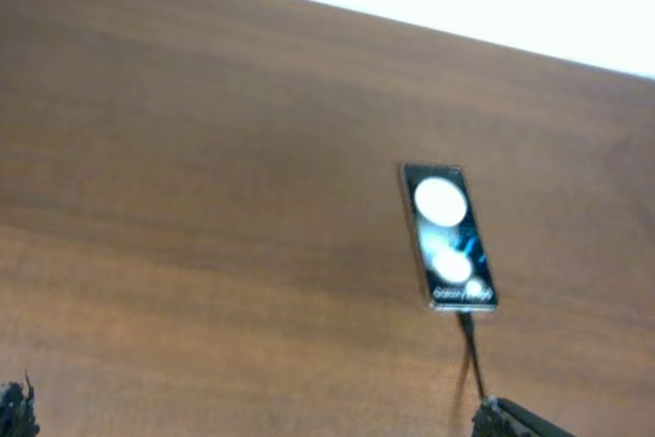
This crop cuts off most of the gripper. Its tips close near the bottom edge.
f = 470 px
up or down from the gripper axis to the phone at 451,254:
down
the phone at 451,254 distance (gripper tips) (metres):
0.418
